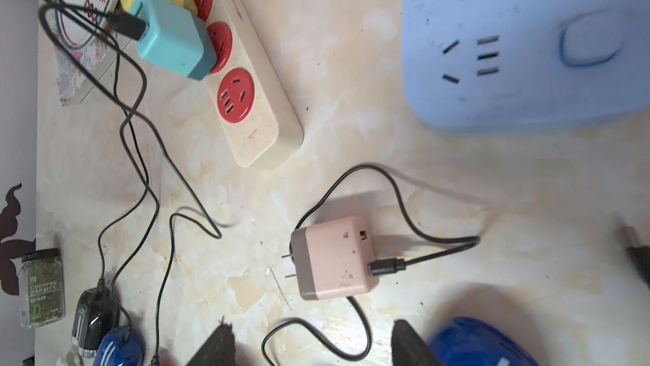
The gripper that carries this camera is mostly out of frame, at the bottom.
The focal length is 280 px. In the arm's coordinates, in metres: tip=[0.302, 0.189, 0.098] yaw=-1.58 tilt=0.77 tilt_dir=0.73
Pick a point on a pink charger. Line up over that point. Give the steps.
Pink charger: at (333, 258)
Going straight down, the gripper lands at: (392, 281)
Offset right in the image ≈ -0.024 m
Offset up in the image ≈ 0.015 m
Image right, in the arm's axes = (cos(yaw), sin(yaw)) = (cos(-1.58), sin(-1.58)) = (-0.009, -1.000)
Image up, in the arm's axes = (-sin(yaw), cos(yaw)) = (1.000, -0.009)
Move = offset right * image right + offset up * image up = -0.024 * (-0.009, -1.000) + 0.015 * (1.000, -0.009) = (0.015, 0.024) m
Goal = tip + move = (0.302, 0.189) + (0.015, 0.024) = (0.317, 0.213) m
Distance to move = sqrt(0.015^2 + 0.024^2) = 0.028 m
Lined up to begin with (within 0.02 m)? 0.028 >= 0.02, so no
